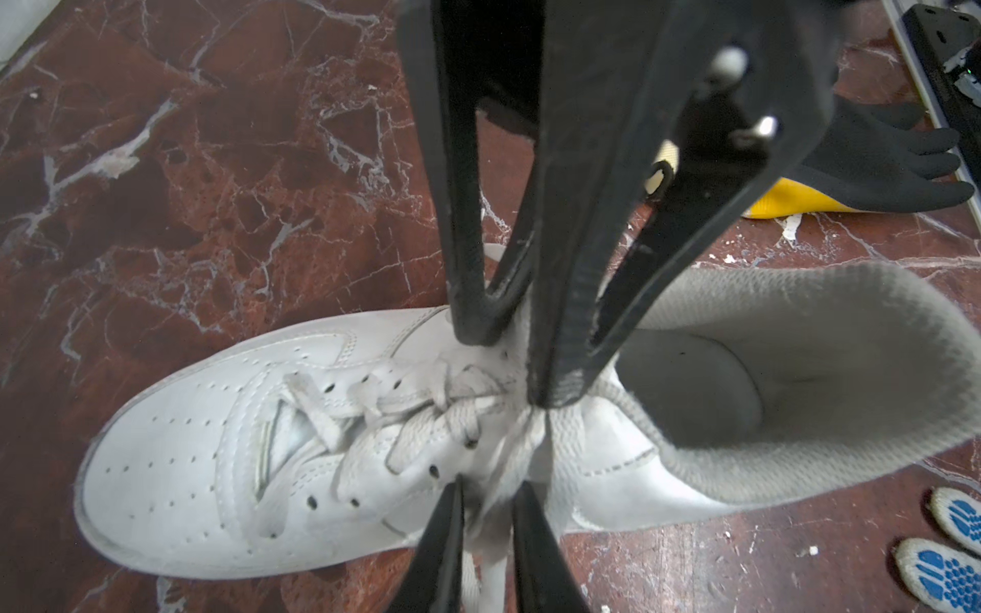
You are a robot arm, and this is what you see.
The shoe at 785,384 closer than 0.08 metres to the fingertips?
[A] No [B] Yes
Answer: A
